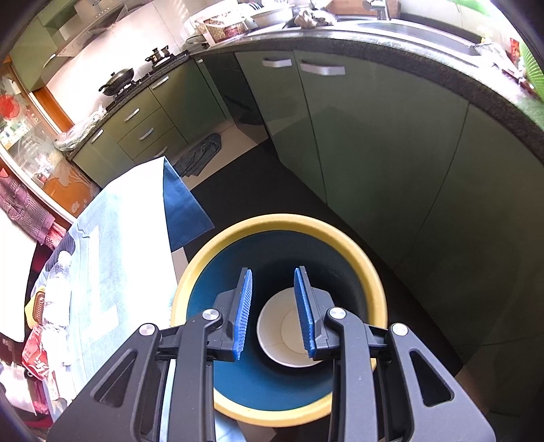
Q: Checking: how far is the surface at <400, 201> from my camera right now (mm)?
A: 422
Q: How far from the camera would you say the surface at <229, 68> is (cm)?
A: 77.5
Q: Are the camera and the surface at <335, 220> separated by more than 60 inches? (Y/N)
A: N
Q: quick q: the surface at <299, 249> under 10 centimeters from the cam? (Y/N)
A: N
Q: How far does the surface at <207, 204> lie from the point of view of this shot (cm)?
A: 129.0
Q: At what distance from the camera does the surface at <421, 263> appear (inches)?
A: 18.3
